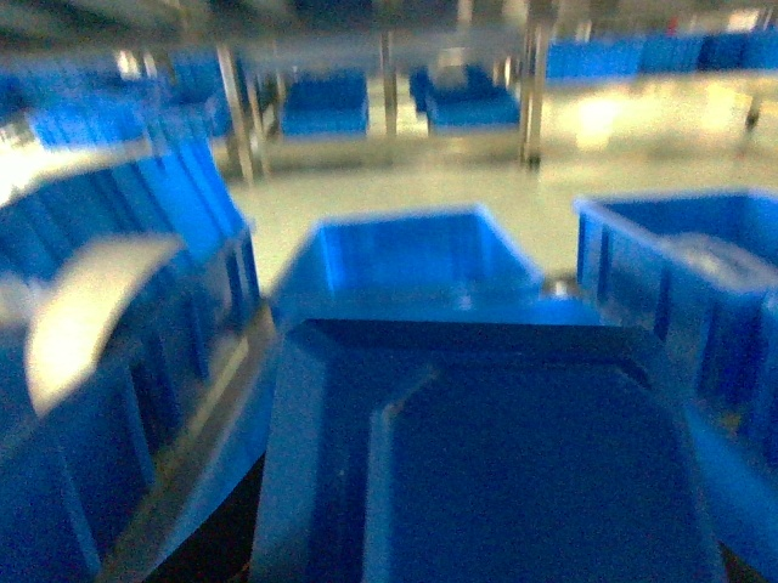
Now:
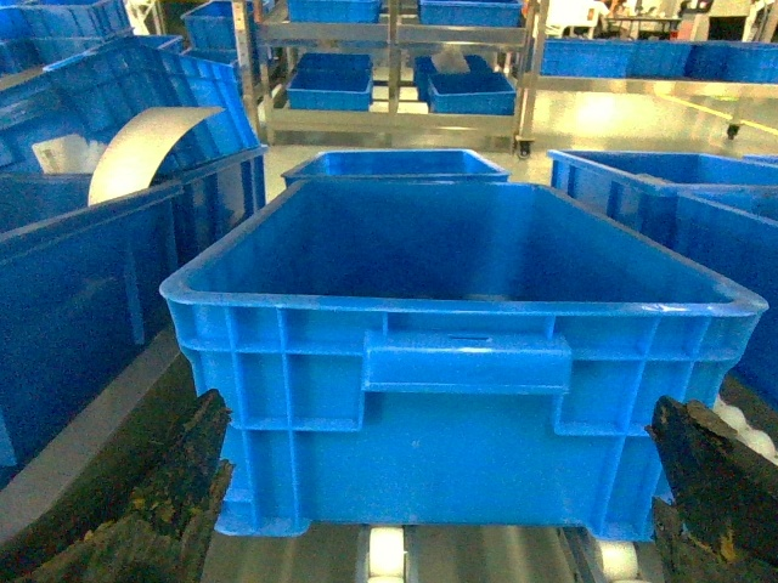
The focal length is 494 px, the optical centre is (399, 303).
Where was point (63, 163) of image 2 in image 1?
[2, 310]
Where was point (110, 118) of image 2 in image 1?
[49, 255]
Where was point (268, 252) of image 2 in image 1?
hidden
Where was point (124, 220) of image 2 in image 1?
[55, 432]
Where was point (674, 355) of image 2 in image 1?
out of view
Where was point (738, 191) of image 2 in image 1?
out of view
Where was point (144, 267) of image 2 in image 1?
[93, 469]
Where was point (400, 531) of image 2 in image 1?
out of view
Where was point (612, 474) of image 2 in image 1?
out of view
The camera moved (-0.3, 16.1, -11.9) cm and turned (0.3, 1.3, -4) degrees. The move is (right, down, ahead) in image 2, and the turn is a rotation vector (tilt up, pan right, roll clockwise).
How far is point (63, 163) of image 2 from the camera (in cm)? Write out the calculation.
Match in image 1: (2, 310)
Lens distortion: small
Corrected for the turn = (2, 310) rotated by (-0.3, -1.3, 4) degrees = (-16, 284)
Parallax in y = 284 − 163 = 121 px
Pixels from centre = 284 − 303 = -19 px
Depth = (focal length × move down − pixels from centre × move ahead) ÷ parallax = (494 × 16.1 − (-19) × (-11.9)) ÷ 121 = (7953.4 − 226.1) ÷ 121 = 7727.3 ÷ 121 = 63.9 cm
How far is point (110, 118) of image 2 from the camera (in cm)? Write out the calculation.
Match in image 1: (49, 255)
Lens distortion: small
Corrected for the turn = (49, 255) rotated by (-0.3, -1.3, 4) degrees = (36, 232)
Parallax in y = 232 − 118 = 114 px
Pixels from centre = 232 − 303 = -71 px
Depth = (focal length × move down − pixels from centre × move ahead) ÷ parallax = (494 × 16.1 − (-71) × (-11.9)) ÷ 114 = (7953.4 − 844.9) ÷ 114 = 7108.5 ÷ 114 = 62.4 cm
